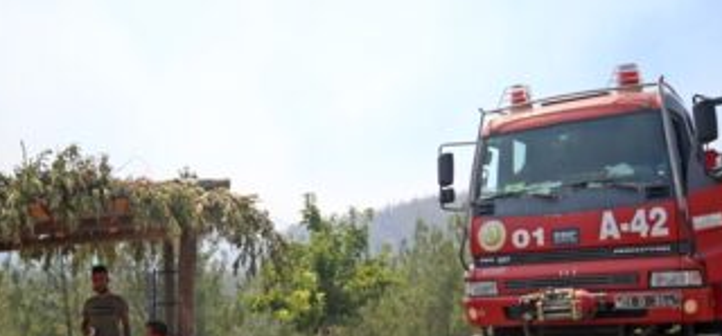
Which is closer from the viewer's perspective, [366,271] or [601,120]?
[601,120]

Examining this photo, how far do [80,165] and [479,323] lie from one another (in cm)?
411

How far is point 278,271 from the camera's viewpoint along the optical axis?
916cm

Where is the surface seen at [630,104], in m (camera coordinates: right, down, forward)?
(2.42, -0.56, 7.97)

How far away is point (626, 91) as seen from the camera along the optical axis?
8.31 meters

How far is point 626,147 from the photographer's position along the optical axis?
307 inches

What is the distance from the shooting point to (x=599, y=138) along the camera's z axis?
26.1ft

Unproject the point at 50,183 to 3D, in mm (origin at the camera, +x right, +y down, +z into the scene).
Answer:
(-3004, 151, 7633)

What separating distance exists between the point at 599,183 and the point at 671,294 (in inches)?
44.6

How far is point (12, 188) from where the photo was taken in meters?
7.48

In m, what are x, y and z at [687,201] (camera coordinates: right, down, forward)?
(2.70, 0.30, 7.37)

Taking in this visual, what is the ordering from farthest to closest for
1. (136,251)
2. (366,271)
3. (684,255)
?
1. (366,271)
2. (136,251)
3. (684,255)

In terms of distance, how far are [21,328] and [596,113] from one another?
88.6ft

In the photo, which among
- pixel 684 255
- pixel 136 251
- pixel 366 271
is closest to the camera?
pixel 684 255

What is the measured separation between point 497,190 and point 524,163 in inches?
14.2

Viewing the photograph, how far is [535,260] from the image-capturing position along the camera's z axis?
7653 mm

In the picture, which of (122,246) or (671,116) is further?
(122,246)

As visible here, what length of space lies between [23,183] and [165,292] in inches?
93.2

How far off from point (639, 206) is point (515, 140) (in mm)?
1361

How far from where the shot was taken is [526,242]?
303 inches

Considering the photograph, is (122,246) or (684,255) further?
(122,246)

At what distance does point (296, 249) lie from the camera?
21.7 m

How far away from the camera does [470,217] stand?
8.15 meters
